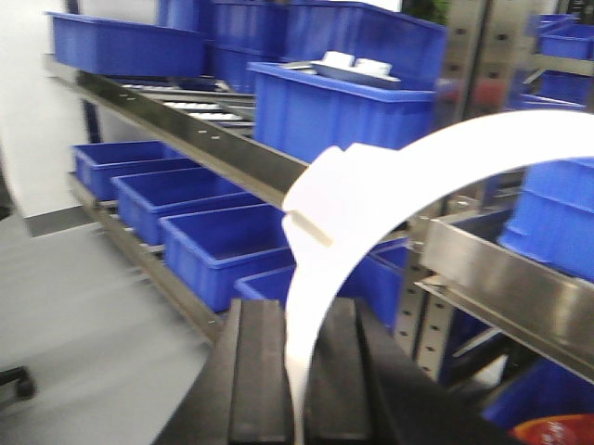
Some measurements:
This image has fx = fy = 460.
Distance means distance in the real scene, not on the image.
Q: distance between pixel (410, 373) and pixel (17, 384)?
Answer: Approximately 1742 mm.
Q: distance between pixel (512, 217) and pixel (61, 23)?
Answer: Approximately 1648 mm.
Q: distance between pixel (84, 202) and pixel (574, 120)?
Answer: Approximately 2149 mm.
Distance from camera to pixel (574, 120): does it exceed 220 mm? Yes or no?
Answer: No.
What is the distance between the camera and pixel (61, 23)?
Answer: Looks like 1630 mm.
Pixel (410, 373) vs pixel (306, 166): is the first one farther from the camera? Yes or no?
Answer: No.
